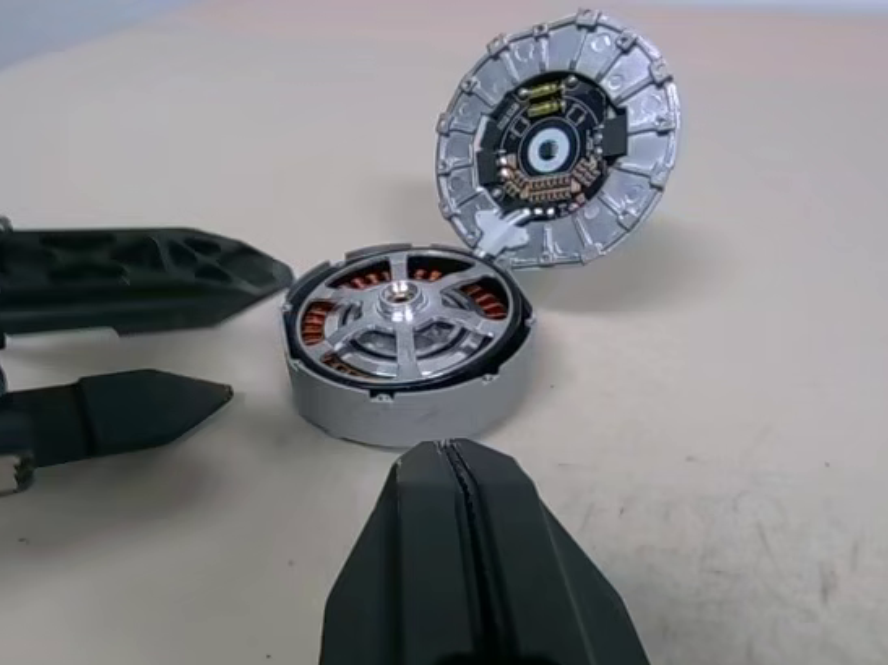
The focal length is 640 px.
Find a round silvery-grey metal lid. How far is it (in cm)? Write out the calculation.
Location: (559, 130)
Opposite edges: (439, 139), (677, 139)
Apparent span = 677 - 439 = 238 px
Actual span ≈ 9.0 cm
Distance = focal length · actual span / apparent span = 640 · 9.0 / 238 = 24.2 cm
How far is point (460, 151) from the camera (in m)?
0.258
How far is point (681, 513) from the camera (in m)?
0.195
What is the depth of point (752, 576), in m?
0.178
